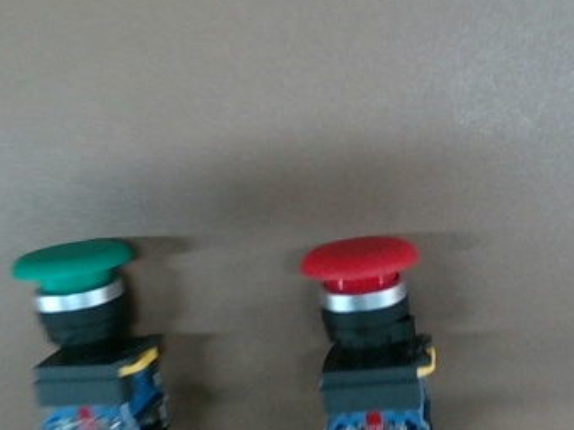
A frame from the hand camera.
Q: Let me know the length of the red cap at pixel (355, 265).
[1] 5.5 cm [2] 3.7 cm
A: 2
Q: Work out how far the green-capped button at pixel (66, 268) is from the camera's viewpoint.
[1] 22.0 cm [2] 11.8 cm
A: 1
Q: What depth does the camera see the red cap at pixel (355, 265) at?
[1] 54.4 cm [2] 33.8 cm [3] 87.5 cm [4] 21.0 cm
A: 4
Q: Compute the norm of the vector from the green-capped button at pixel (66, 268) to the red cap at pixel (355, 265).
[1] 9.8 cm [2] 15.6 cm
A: 1
